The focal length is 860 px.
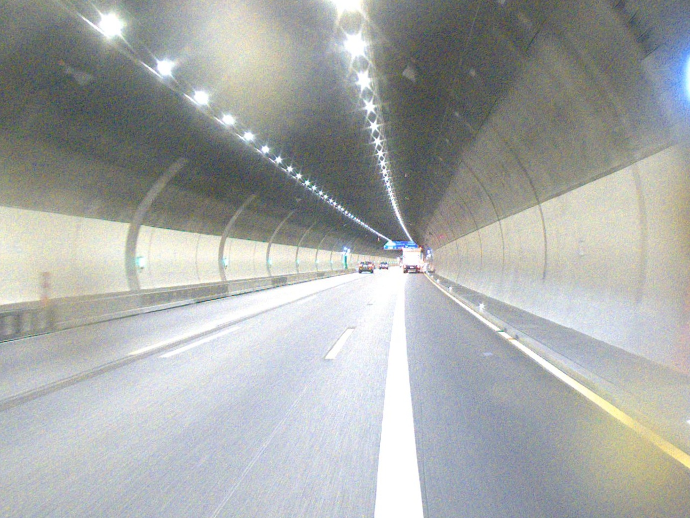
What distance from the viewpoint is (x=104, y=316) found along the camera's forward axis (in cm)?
2173

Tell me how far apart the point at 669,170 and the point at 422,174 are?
38.6m

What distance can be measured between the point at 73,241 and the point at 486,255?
60.6 feet

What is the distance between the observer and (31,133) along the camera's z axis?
26.9 m

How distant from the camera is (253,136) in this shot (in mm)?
44236

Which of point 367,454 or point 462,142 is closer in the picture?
point 367,454

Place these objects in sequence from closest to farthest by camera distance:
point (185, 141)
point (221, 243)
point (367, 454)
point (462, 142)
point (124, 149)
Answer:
point (367, 454), point (462, 142), point (124, 149), point (185, 141), point (221, 243)

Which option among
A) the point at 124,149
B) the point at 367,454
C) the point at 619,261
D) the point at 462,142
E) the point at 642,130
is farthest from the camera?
the point at 124,149

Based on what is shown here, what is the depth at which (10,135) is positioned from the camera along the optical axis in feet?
84.8

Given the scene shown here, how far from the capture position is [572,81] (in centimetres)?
1512

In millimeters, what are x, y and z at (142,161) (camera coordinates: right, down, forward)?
(-8388, -3887, 36784)

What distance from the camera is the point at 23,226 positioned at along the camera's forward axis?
2991 centimetres

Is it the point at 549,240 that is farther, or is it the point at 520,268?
the point at 520,268

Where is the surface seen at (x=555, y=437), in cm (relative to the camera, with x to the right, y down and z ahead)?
(187, 152, 756)

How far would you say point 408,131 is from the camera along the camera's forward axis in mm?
37700

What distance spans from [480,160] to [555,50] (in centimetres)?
1528

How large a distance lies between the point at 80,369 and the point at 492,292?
2517 cm

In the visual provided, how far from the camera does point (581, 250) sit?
1915cm

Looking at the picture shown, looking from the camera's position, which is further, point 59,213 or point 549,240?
point 59,213

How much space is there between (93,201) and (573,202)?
21.8 meters

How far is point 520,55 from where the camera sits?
55.4 feet

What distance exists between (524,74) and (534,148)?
13.8 feet

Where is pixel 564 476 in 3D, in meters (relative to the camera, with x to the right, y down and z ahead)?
(1.60, 1.52, 6.18)
